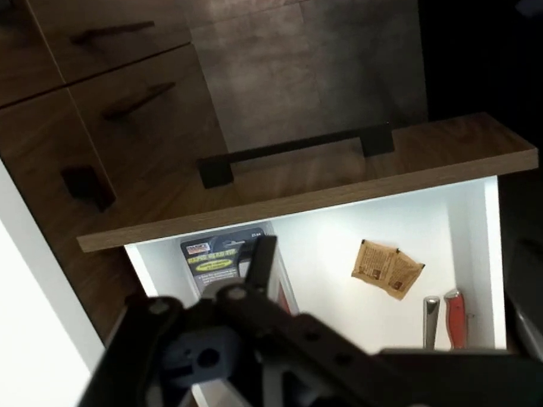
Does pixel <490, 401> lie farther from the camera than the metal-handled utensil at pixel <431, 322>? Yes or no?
No.
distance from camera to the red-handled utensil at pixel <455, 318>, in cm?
Roughly 56.4 cm.
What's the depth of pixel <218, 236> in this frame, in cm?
Roughly 56.5 cm.
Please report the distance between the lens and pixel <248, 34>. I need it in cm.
Roughly 114.5 cm.
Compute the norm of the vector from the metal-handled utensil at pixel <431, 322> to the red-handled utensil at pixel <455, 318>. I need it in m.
Roughly 0.031 m.
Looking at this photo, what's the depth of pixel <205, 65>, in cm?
Roughly 118.8 cm.
